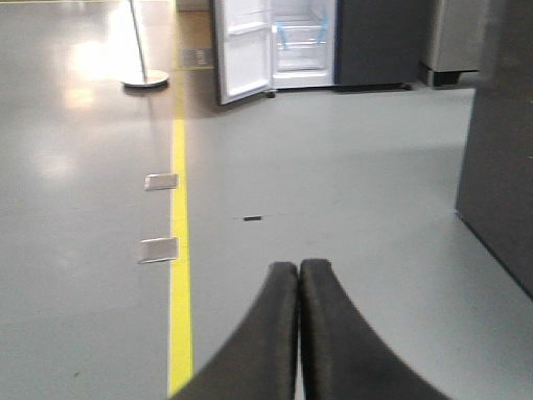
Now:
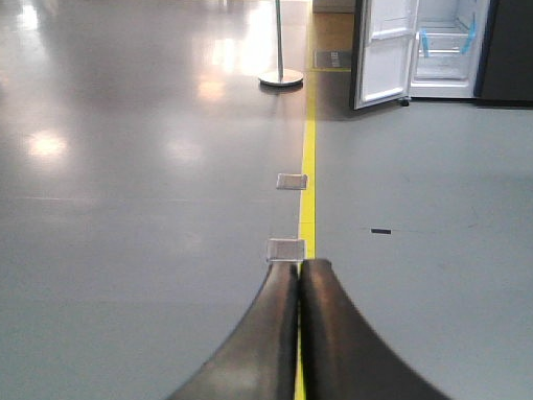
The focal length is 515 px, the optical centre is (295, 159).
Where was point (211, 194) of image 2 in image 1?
[76, 205]
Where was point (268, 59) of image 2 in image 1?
[132, 61]
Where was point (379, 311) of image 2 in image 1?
[253, 293]
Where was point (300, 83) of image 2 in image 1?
[166, 82]
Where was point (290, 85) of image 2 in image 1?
[155, 85]
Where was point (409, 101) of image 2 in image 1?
[274, 93]
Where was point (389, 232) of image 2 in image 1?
[260, 218]
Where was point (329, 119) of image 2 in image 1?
[198, 116]
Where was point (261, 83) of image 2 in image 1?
[125, 85]
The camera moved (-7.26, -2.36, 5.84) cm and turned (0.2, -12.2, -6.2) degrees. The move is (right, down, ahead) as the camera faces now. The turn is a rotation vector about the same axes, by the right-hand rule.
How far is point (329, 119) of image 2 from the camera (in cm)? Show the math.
Same point in image 1: (198, 116)
Lens distortion: small
With the camera's turn undone = (198, 116) rotated by (-0.2, 12.2, 6.2) degrees = (314, 114)
Disparity in x = 314 - 329 = -15 px
Pixels from centre = 314 - 295 = 19 px
Depth = (focal length * move right - pixels from centre * move ahead) / disparity = (515 * (-7.26) - 19 * 5.84) / (-15) = (-3738.9 - 110.96) / (-15) = -3849.86 / (-15) = 256.7 cm
